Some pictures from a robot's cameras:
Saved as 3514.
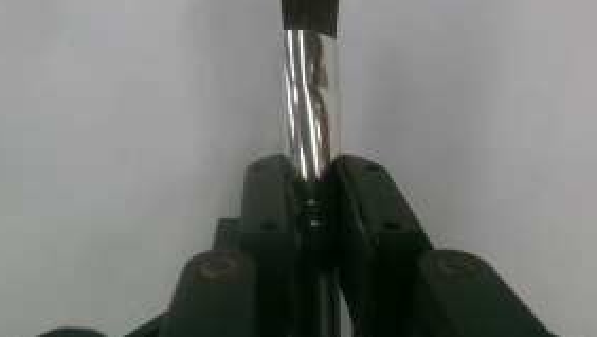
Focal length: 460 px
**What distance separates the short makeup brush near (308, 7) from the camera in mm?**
86 millimetres

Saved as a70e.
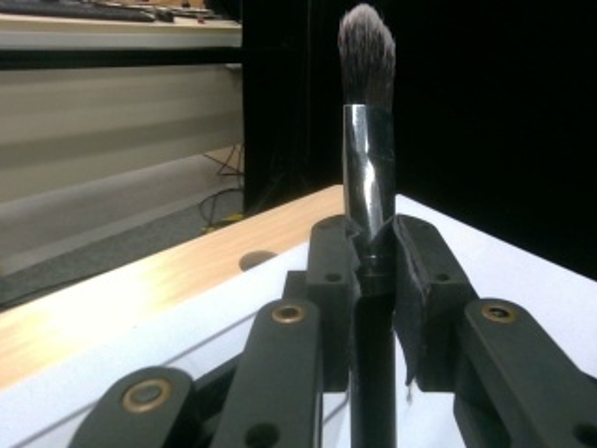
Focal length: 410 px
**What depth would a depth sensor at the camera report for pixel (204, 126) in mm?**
1639 millimetres

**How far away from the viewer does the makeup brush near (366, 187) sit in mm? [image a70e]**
88 millimetres

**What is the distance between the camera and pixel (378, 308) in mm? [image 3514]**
73 millimetres

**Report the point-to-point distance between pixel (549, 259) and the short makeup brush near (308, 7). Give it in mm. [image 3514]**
100 millimetres

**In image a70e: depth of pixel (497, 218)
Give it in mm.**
968 millimetres

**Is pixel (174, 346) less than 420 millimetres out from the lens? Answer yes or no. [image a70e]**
yes

